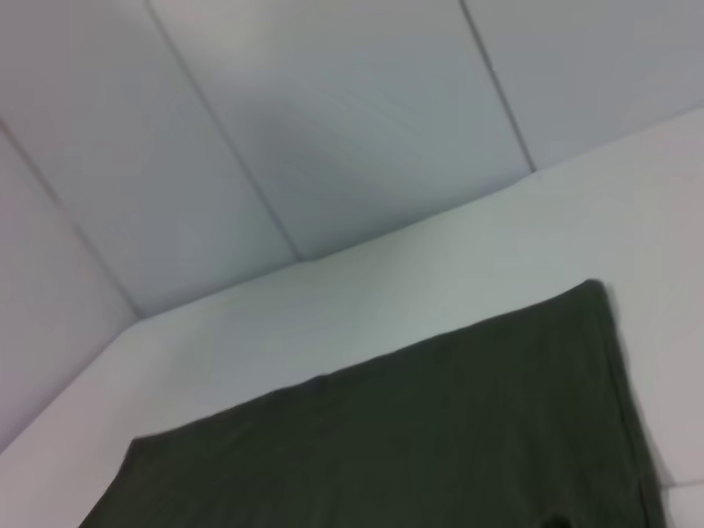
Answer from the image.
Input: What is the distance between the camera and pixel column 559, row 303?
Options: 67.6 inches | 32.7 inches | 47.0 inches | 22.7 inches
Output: 22.7 inches
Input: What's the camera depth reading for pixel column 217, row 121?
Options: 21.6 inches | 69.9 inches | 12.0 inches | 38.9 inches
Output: 38.9 inches
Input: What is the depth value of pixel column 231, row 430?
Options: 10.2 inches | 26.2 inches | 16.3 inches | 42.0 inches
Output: 26.2 inches
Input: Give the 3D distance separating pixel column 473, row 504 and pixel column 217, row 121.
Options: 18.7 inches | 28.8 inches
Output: 28.8 inches
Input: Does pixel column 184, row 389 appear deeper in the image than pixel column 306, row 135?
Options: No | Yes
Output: No
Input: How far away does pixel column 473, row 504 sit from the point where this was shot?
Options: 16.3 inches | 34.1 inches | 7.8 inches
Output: 16.3 inches
